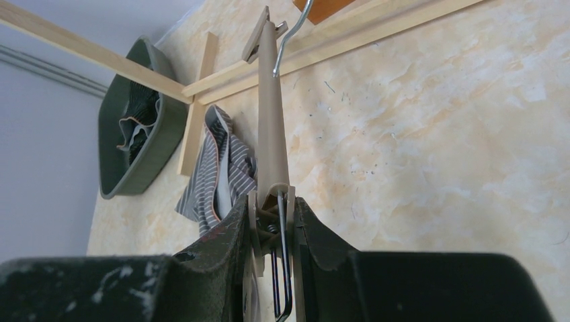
depth check: pixel (339, 41) vs pixel (141, 17), which is farther -> pixel (141, 17)
What's the range from the camera to pixel (113, 297) in meters? Roughly is fine. Just the number. -> 0.03
what is distance of pixel (419, 35) to the camera
[meters] Roughly is fine. Just the number. -> 0.28
What's the distance to pixel (9, 87) from the camera position in meters? Roughly is fine. Just the number. -> 0.74
Q: distance between pixel (419, 35) and pixel (113, 297) in meters? Roughly is fine. Just the number. -> 0.32
Is pixel (190, 157) less than 1 m from the camera? -> Yes.
